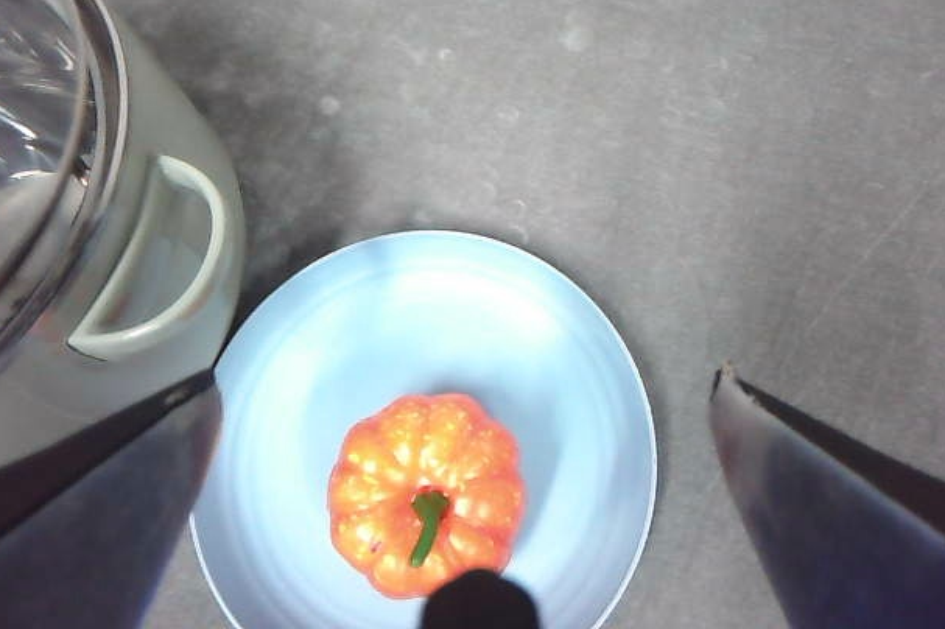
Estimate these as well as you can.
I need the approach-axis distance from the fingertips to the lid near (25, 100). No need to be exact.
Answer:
~0.23m
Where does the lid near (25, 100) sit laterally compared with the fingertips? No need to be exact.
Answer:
Left 0.21m
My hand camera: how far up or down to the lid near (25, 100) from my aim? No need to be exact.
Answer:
Up 0.02m
